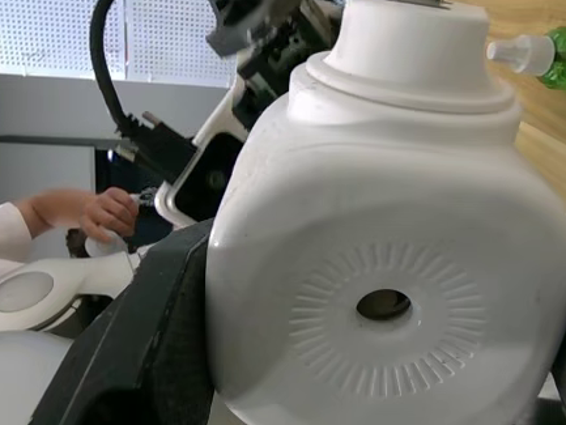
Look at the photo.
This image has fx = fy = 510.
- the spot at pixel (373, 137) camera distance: 0.07 m.
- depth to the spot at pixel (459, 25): 0.07 m.
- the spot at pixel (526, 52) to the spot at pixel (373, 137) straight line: 0.31 m.
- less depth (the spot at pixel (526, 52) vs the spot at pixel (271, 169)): The spot at pixel (271, 169).
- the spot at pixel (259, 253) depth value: 0.07 m.
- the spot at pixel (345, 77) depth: 0.07 m.
